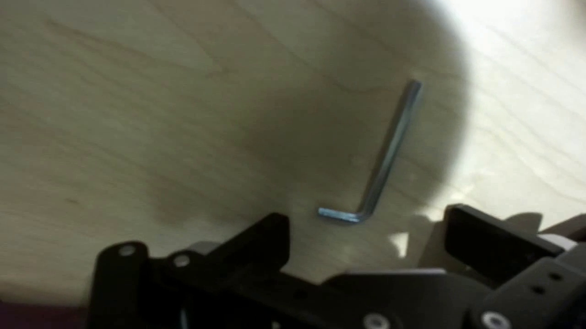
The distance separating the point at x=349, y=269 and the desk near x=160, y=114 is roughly 4 inches.
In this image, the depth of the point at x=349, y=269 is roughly 6 inches.
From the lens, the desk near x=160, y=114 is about 5 inches away.
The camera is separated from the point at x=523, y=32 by 4 inches.
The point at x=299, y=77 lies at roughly 5 inches from the camera.
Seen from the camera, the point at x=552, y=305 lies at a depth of 3 inches.
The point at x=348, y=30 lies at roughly 4 inches from the camera.
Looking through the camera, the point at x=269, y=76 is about 4 inches away.
